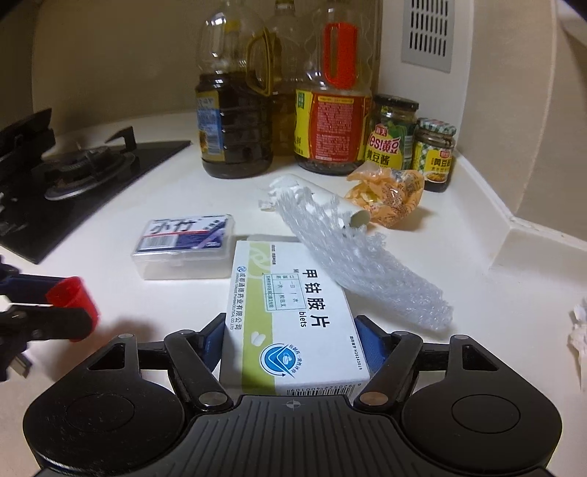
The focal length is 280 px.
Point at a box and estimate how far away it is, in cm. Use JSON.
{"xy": [290, 333], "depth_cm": 12.1}
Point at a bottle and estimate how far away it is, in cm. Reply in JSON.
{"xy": [235, 47], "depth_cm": 26.8}
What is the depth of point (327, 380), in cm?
10.1
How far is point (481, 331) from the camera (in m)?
0.17
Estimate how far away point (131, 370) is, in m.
0.06
